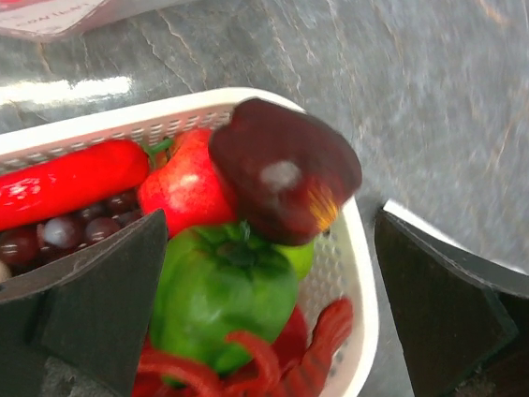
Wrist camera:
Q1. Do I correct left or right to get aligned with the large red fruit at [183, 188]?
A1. left

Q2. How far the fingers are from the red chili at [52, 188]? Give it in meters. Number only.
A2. 0.127

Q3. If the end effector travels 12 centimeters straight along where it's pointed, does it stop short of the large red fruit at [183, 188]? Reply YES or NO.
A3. NO.

